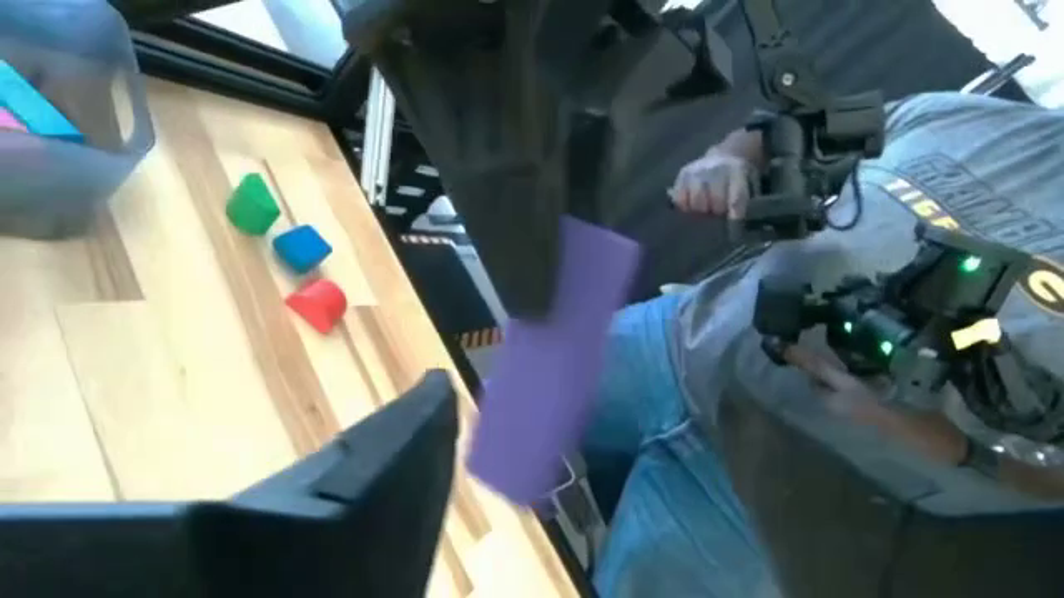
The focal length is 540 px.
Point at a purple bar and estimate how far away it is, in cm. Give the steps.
Position in the image: (549, 362)
Opposite edges: (502, 347), (597, 378)
Size in the image = √((597 − 502)² + (378 − 347)²) = 100 px
Physical size ≈ 2.5 cm
Depth = focal length × physical size ÷ size in the image = 540 × 2.5 ÷ 100 = 13.5 cm
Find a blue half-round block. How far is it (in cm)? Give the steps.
Position in the image: (301, 248)
Opposite edges: (286, 233), (318, 265)
Size in the image = √((318 − 286)² + (265 − 233)²) = 45 px
Physical size ≈ 3.3 cm
Depth = focal length × physical size ÷ size in the image = 540 × 3.3 ÷ 45 = 39.6 cm
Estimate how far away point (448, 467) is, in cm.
9.3
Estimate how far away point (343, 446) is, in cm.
7.3
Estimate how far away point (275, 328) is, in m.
0.377
